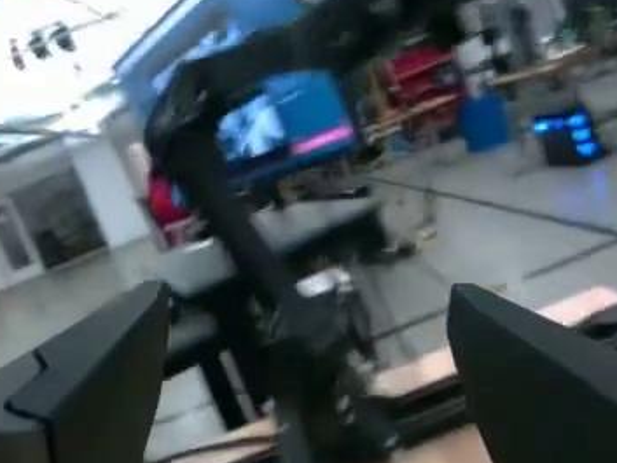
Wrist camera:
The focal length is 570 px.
**Question:** Depth estimate for the spot at 149,367, please. (in inches) Return JSON.
**Answer:** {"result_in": 3.6}

**Question:** What's nearer the camera in this picture, the spot at 509,435 or the spot at 518,224? Return JSON.
**Answer:** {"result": "spot at 509,435"}

**Question:** What's the distance to the spot at 154,367 from the camera position? (in inches) Return JSON.
**Answer:** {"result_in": 3.7}

**Question:** How far is the spot at 154,367 away from the spot at 250,350? (in inches) Return JSON.
**Answer:** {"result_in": 39.6}

**Question:** Camera-to-spot at 598,376 range? (in inches) Return JSON.
**Answer:** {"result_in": 2.9}

**Question:** Could you check which is nearer to the camera, the spot at 250,350 or the spot at 320,449? Return JSON.
**Answer:** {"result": "spot at 320,449"}

